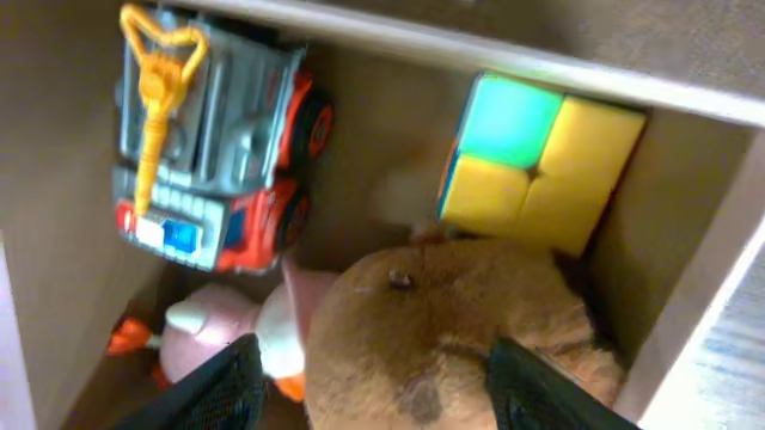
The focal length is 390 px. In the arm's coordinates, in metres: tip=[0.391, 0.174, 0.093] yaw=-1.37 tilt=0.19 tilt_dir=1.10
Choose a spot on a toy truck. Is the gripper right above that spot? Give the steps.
Toy truck: at (227, 112)
Spot straight below the gripper: (381, 342)
Error right in the image ≈ -0.052 m
Error up in the image ≈ 0.055 m
Image right, in the arm's axes = (cos(yaw), sin(yaw)) = (cos(-1.37), sin(-1.37)) = (0.199, -0.980)
Image up, in the arm's axes = (-sin(yaw), cos(yaw)) = (0.980, 0.199)
Move = error right × image right + error up × image up = -0.052 × (0.199, -0.980) + 0.055 × (0.980, 0.199) = (0.044, 0.062) m
Goal = tip + move = (0.391, 0.174) + (0.044, 0.062) = (0.435, 0.236) m
Length of the move = √(0.044² + 0.062²) = 0.076 m
Lined up (within 0.02 m)? 0.076 ≥ 0.02, so no
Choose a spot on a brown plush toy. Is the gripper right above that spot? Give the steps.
Brown plush toy: at (421, 306)
Spot straight below the gripper: (381, 342)
Error right in the image ≈ 0.010 m
Error up in the image ≈ 0.006 m
Image right, in the arm's axes = (cos(yaw), sin(yaw)) = (cos(-1.37), sin(-1.37)) = (0.199, -0.980)
Image up, in the arm's axes = (-sin(yaw), cos(yaw)) = (0.980, 0.199)
Move = error right × image right + error up × image up = 0.010 × (0.199, -0.980) + 0.006 × (0.980, 0.199) = (0.008, -0.009) m
Goal = tip + move = (0.391, 0.174) + (0.008, -0.009) = (0.399, 0.165) m
Length of the move = √(0.008² + (-0.009)²) = 0.012 m
Lined up (within 0.02 m)? 0.012 < 0.02, so yes
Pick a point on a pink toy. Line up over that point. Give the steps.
Pink toy: at (216, 315)
Spot straight below the gripper: (381, 342)
Error right in the image ≈ -0.084 m
Error up in the image ≈ -0.037 m (measured in the arm's xy plane; from this camera angle, the point appears above the landing spot)
Image right, in the arm's axes = (cos(yaw), sin(yaw)) = (cos(-1.37), sin(-1.37)) = (0.199, -0.980)
Image up, in the arm's axes = (-sin(yaw), cos(yaw)) = (0.980, 0.199)
Move = error right × image right + error up × image up = -0.084 × (0.199, -0.980) + (-0.037) × (0.980, 0.199) = (-0.053, 0.075) m
Goal = tip + move = (0.391, 0.174) + (-0.053, 0.075) = (0.338, 0.249) m
Length of the move = √((-0.053)² + 0.075²) = 0.092 m
Lined up already (within 0.02 m)? 0.092 ≥ 0.02, so no
